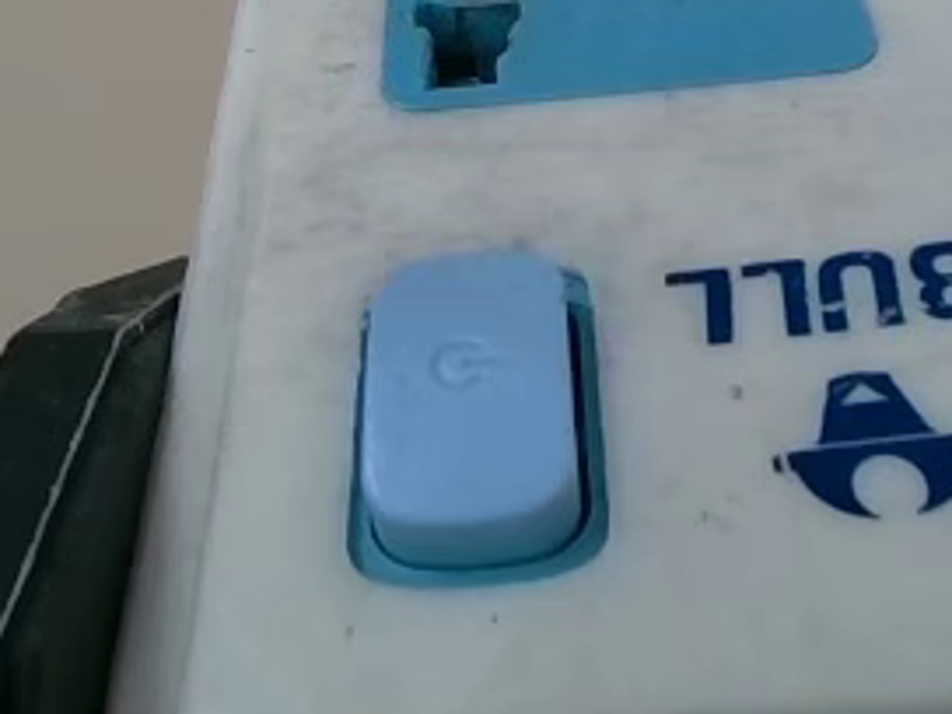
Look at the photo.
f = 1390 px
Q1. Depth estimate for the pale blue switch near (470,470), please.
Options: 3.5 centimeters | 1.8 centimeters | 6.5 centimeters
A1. 6.5 centimeters

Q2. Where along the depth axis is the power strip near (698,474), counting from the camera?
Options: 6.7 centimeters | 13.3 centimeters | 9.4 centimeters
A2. 6.7 centimeters

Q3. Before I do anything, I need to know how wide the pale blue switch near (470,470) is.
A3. 1.0 centimeters.

